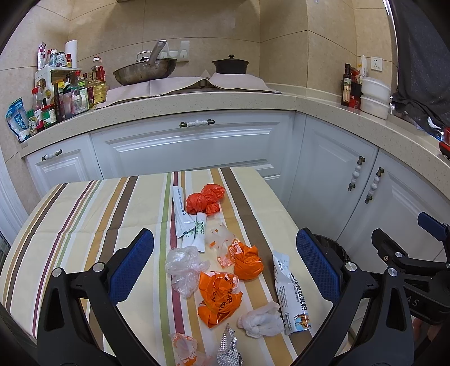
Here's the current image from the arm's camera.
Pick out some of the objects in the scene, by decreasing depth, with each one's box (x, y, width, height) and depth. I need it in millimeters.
1. black cooking pot: [212, 55, 37, 19]; 710 mm
2. dark glass bottle: [341, 63, 11, 43]; 606 mm
3. orange plastic bag: [186, 184, 39, 32]; 343 mm
4. white snack wrapper: [172, 186, 23, 52]; 309 mm
5. white snack wrapper: [182, 215, 15, 33]; 294 mm
6. white snack wrapper: [192, 212, 15, 40]; 285 mm
7. white plastic bag: [165, 246, 45, 52]; 219 mm
8. orange plastic bag: [233, 242, 31, 38]; 218 mm
9. white snack wrapper: [273, 251, 38, 84]; 176 mm
10. orange plastic bag: [198, 271, 45, 57]; 174 mm
11. white plastic bag: [237, 302, 47, 36]; 154 mm

